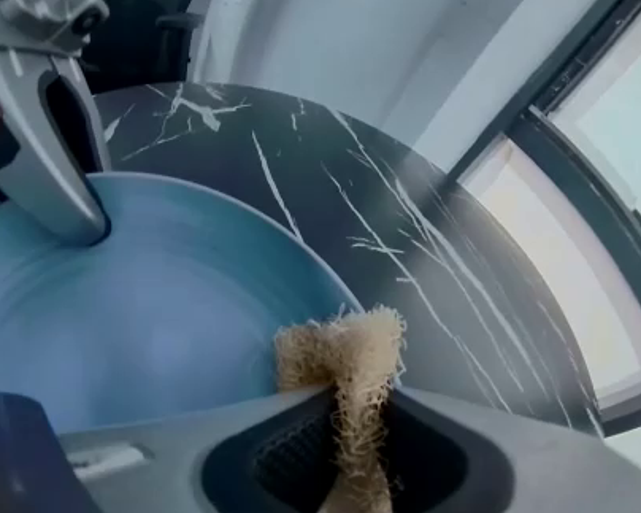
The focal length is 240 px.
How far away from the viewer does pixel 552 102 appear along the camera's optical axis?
13.93 inches

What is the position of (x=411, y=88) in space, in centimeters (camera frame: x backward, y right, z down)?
(-38.2, 16.3, -32.7)

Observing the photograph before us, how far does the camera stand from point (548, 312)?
0.852ft

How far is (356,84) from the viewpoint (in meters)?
0.49

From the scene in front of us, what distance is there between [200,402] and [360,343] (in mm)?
76

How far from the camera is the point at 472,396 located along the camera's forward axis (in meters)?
0.14

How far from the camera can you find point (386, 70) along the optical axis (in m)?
0.42

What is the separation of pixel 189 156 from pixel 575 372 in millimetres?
529

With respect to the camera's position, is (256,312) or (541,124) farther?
(541,124)

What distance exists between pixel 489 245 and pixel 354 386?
1.068 ft

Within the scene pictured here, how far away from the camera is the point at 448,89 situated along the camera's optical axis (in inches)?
12.81

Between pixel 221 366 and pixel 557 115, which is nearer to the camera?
pixel 221 366

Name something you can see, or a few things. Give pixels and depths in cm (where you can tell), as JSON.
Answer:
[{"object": "plate", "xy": [145, 318], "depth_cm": 10.7}, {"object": "sponge", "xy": [341, 372]}]

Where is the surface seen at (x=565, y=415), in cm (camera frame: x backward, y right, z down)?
(-15.1, 26.7, 18.4)

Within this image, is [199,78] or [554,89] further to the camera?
[199,78]

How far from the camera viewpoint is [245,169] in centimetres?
20.5

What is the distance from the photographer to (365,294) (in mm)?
168

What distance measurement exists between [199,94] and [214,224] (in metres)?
0.25
